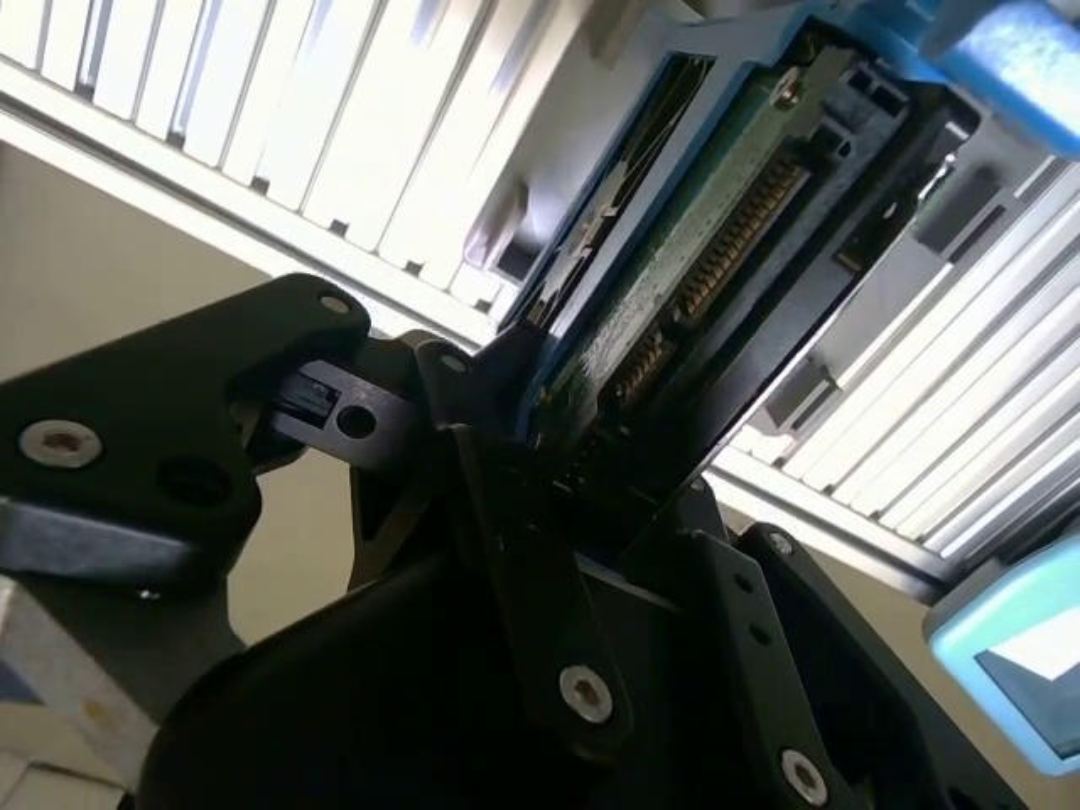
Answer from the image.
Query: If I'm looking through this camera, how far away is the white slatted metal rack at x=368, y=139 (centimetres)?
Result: 30.6
